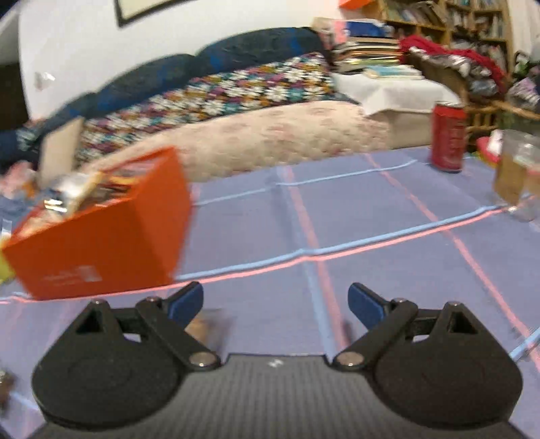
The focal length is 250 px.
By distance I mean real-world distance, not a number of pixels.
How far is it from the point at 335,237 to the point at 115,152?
124.4 centimetres

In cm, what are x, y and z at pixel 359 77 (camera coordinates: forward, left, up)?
(90.1, -34.8, 62.4)

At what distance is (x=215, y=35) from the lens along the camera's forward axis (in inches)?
48.80

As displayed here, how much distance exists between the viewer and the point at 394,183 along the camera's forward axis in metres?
0.34

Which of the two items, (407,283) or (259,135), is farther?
(259,135)

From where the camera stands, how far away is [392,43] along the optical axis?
3.070 feet

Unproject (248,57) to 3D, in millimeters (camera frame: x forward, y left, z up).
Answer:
(1176, 166, 931)

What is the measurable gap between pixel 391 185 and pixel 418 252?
0.464 feet

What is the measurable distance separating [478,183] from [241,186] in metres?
0.39

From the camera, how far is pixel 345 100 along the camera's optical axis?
1.01m

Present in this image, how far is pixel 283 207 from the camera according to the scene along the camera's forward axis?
326 millimetres

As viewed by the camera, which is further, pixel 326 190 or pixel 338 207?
pixel 326 190

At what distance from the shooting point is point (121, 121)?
3.724ft

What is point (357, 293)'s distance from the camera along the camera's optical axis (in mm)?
119

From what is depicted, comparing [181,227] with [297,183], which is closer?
[181,227]

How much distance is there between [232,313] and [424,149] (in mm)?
457

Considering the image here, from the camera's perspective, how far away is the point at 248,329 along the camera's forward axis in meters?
0.18

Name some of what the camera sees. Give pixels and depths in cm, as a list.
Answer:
- red can [448, 137]: 31.1 cm
